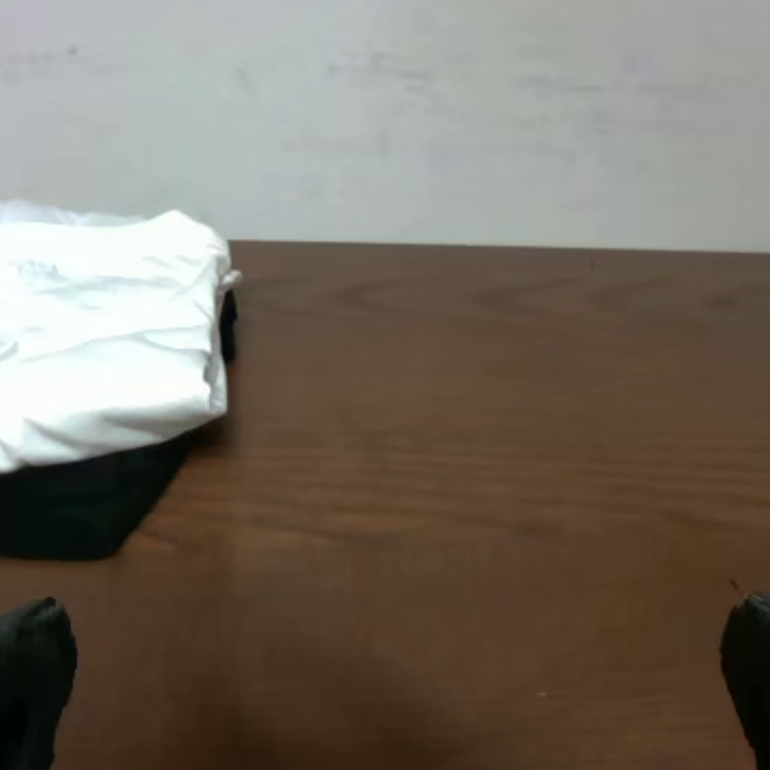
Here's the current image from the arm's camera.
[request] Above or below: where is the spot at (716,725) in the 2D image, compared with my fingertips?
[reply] below
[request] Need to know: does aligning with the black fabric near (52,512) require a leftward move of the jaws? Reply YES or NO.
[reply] YES
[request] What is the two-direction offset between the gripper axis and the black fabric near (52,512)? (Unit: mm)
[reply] left 155, then down 112
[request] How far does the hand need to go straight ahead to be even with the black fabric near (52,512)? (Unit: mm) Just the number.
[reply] 178
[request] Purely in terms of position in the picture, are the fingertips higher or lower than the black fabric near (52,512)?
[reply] lower
